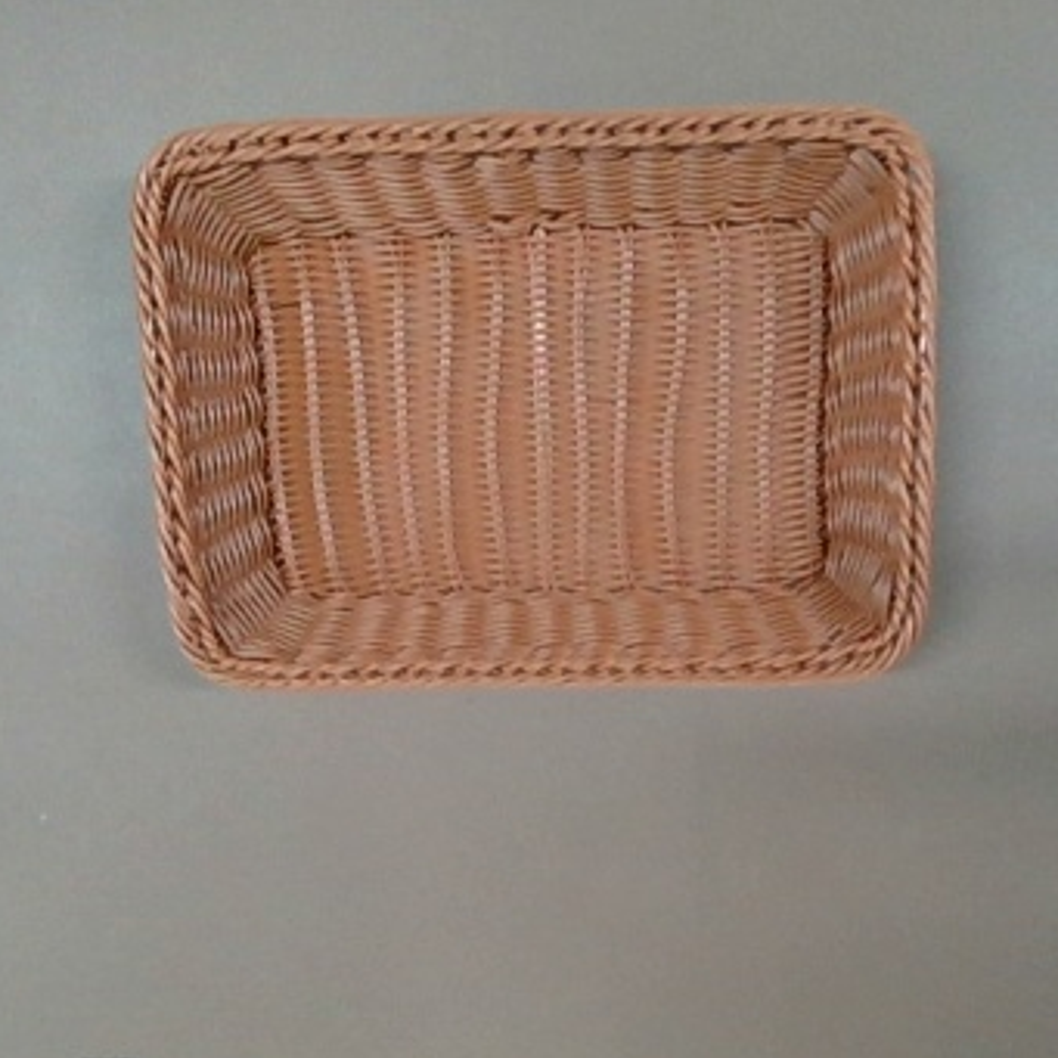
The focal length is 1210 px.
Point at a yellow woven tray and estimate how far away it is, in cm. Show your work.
Location: (532, 398)
Endpoints: (149, 403), (931, 391)
Apparent size = √((931 − 149)² + (403 − 391)²) = 782 px
Physical size ≈ 34.4 cm
Depth = focal length × physical size ÷ apparent size = 1210 × 34.4 ÷ 782 = 53.2 cm
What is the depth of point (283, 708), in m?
0.62
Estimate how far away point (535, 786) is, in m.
0.63
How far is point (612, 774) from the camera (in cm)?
62.6
